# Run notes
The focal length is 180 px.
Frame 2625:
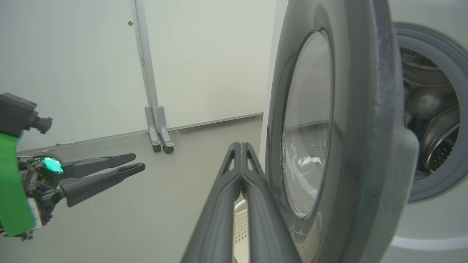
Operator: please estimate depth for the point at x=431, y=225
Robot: 28.9 centimetres
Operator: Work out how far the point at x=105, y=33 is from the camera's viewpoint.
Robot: 81.7 centimetres
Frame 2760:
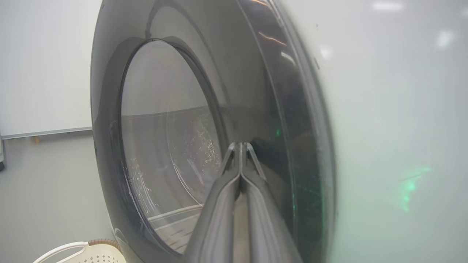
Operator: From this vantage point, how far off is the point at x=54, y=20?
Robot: 75.8 centimetres
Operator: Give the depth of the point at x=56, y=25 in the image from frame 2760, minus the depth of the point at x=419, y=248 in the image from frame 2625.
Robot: 45.7 centimetres
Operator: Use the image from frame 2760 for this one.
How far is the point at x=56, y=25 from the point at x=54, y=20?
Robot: 2.4 centimetres
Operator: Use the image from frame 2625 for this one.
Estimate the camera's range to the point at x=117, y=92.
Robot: 93.6 centimetres
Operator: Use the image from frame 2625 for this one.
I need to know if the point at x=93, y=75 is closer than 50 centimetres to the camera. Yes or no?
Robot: no
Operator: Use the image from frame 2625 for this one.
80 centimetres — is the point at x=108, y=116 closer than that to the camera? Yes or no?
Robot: no
